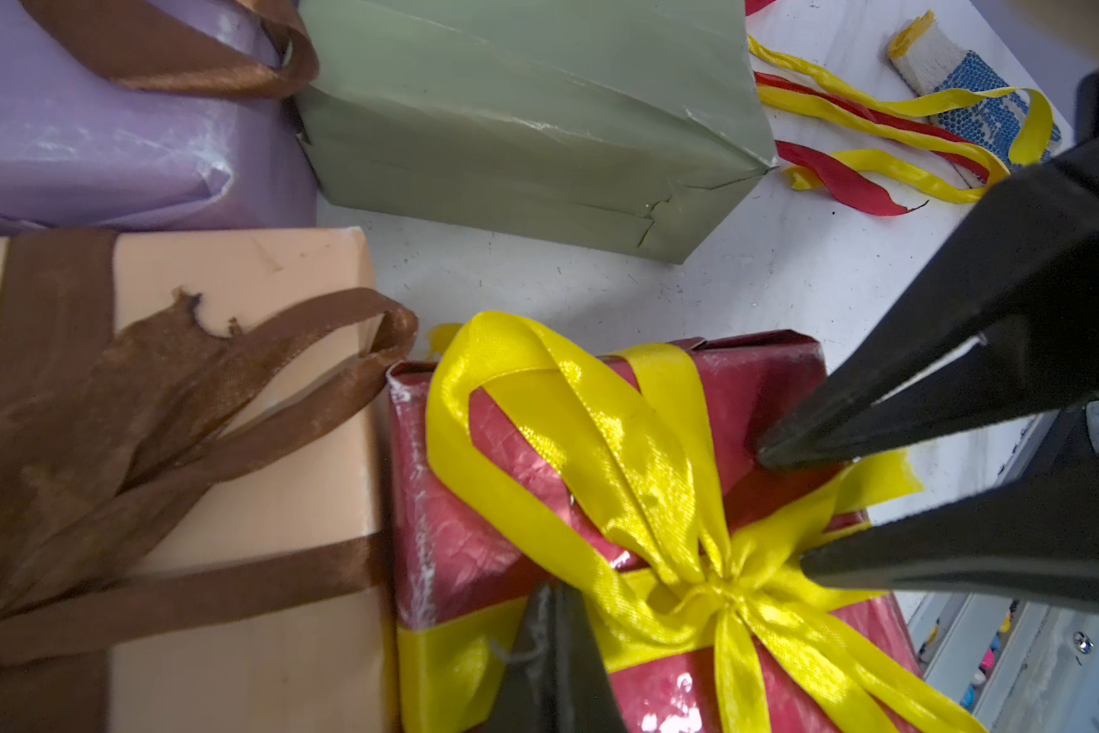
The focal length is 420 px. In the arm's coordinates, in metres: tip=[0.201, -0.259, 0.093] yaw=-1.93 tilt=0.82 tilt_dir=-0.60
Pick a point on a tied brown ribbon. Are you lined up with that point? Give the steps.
Tied brown ribbon: pixel (108, 410)
Where the gripper would land, going straight down: (551, 596)
Gap right in the picture ≈ -0.098 m
Gap up in the picture ≈ 0.038 m
Picture right, in the arm's axes = (cos(yaw), sin(yaw)) = (cos(-1.93), sin(-1.93)) = (-0.352, -0.936)
Picture up, in the arm's axes = (-sin(yaw), cos(yaw)) = (0.936, -0.352)
Move = gap right * picture right + gap up * picture up = -0.098 * (-0.352, -0.936) + 0.038 * (0.936, -0.352) = (0.070, 0.078) m
Target = tip + move = (0.201, -0.259) + (0.070, 0.078) = (0.271, -0.181) m
Distance to move = sqrt(0.070^2 + 0.078^2) = 0.105 m
Lined up (within 0.02 m)? 0.105 >= 0.02, so no
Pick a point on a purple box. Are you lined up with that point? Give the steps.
Purple box: pixel (88, 151)
Where the gripper would land, going straight down: (551, 596)
Gap right in the picture ≈ -0.110 m
Gap up in the picture ≈ 0.090 m
Picture right, in the arm's axes = (cos(yaw), sin(yaw)) = (cos(-1.93), sin(-1.93)) = (-0.352, -0.936)
Picture up, in the arm's axes = (-sin(yaw), cos(yaw)) = (0.936, -0.352)
Move = gap right * picture right + gap up * picture up = -0.110 * (-0.352, -0.936) + 0.090 * (0.936, -0.352) = (0.123, 0.071) m
Target = tip + move = (0.201, -0.259) + (0.123, 0.071) = (0.324, -0.188) m
Distance to move = sqrt(0.123^2 + 0.071^2) = 0.142 m
Lined up (within 0.02 m)? 0.142 >= 0.02, so no
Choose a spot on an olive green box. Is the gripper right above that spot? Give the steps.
Olive green box: pixel (556, 120)
Where the gripper would land, going straight down: (551, 596)
Gap right in the picture ≈ 0.000 m
Gap up in the picture ≈ 0.138 m
Picture right, in the arm's axes = (cos(yaw), sin(yaw)) = (cos(-1.93), sin(-1.93)) = (-0.352, -0.936)
Picture up, in the arm's axes = (-sin(yaw), cos(yaw)) = (0.936, -0.352)
Move = gap right * picture right + gap up * picture up = 0.000 * (-0.352, -0.936) + 0.138 * (0.936, -0.352) = (0.129, -0.049) m
Target = tip + move = (0.201, -0.259) + (0.129, -0.049) = (0.330, -0.308) m
Distance to move = sqrt(0.129^2 + (-0.049)^2) = 0.138 m
Lined up (within 0.02 m)? 0.138 >= 0.02, so no
